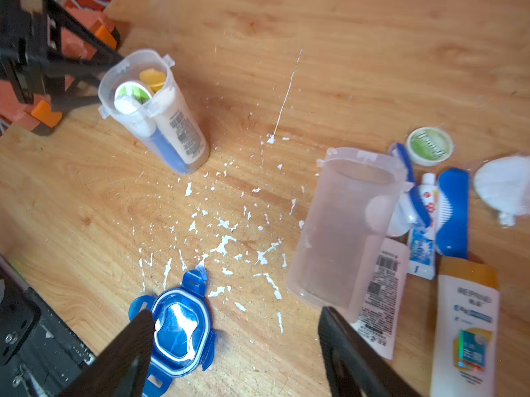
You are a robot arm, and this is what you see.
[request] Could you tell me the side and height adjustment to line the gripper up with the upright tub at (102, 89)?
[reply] 144 mm to the left and 75 mm up
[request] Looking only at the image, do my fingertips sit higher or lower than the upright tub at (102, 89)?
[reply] lower
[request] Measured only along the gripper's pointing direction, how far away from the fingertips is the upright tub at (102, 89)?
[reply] 190 mm
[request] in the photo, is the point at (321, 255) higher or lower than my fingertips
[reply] higher
